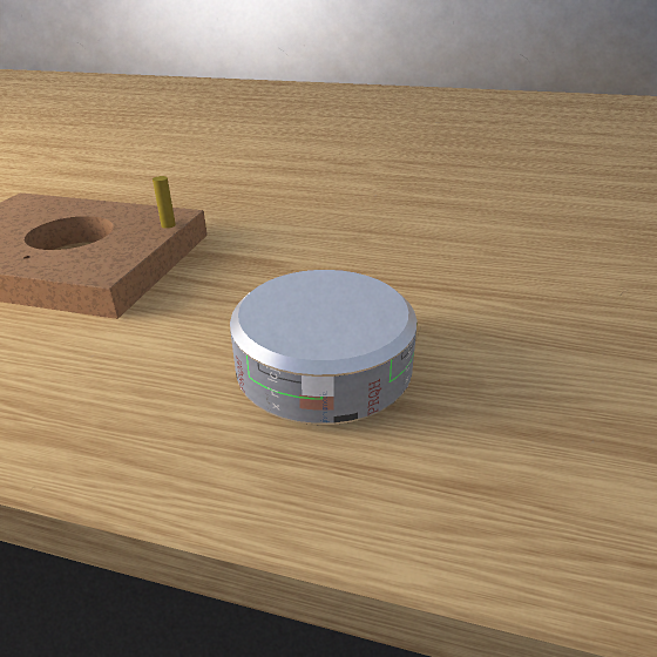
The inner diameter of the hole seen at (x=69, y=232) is 55 mm.
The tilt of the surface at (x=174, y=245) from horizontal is 89°.
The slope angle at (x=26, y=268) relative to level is 0°.
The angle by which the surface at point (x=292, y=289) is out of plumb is 90°.
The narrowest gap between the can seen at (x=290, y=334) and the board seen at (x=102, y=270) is 83 mm.
